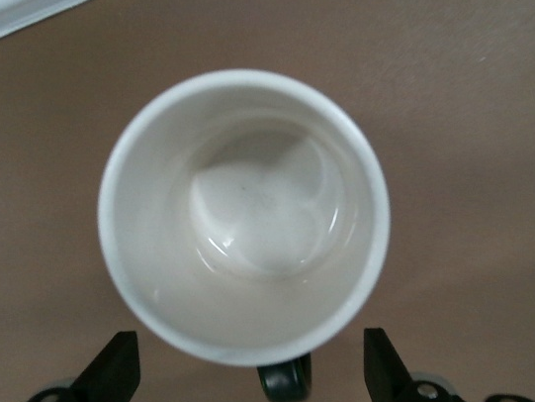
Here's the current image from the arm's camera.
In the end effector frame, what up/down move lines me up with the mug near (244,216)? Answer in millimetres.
up 45 mm
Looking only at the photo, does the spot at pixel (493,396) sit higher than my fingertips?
no
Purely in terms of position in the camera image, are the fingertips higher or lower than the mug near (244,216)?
lower
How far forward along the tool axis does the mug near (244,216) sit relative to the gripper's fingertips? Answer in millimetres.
40 mm
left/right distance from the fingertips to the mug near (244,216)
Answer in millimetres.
left 6 mm
